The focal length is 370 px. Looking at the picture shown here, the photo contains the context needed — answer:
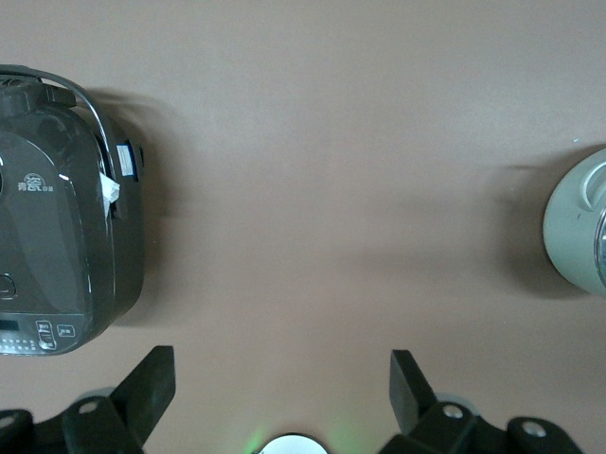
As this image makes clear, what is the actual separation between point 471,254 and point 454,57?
326 millimetres

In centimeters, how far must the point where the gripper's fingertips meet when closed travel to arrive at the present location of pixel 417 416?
6.6

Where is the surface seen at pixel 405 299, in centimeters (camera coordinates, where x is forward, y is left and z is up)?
(65.7, -17.9, -12.2)

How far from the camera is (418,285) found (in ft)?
2.135

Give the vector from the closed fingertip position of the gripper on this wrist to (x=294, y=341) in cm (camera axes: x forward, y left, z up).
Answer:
(51.8, 1.2, -14.4)

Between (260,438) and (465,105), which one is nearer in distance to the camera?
(465,105)

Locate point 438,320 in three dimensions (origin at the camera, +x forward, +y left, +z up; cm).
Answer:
(66.2, -24.1, -16.1)

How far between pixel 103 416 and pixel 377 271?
0.578 metres

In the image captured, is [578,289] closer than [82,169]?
No

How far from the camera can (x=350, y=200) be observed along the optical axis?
624 millimetres

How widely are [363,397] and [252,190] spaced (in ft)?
1.456

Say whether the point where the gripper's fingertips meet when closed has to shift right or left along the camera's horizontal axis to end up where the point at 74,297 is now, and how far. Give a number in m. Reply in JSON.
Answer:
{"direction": "left", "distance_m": 0.292}

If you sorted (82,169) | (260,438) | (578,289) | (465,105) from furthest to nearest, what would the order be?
(260,438) → (578,289) → (465,105) → (82,169)

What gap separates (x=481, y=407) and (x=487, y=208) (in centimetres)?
38.4

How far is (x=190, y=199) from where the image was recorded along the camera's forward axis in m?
0.636

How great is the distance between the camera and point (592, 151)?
0.594m

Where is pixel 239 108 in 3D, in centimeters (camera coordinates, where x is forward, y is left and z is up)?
(60.2, 11.0, 20.2)

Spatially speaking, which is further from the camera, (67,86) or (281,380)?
(281,380)

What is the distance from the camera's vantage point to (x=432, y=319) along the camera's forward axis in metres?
0.662

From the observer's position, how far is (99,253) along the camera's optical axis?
0.484 metres

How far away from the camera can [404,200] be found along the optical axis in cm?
62.1

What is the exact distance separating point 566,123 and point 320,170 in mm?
404

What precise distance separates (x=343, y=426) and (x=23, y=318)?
571 millimetres

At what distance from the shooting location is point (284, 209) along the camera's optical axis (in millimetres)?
631

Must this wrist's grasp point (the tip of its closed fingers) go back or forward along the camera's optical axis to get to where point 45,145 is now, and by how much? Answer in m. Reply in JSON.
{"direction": "forward", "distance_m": 0.272}

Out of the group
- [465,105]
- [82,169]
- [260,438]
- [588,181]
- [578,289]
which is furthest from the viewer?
[260,438]

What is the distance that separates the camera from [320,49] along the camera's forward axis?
0.580 m
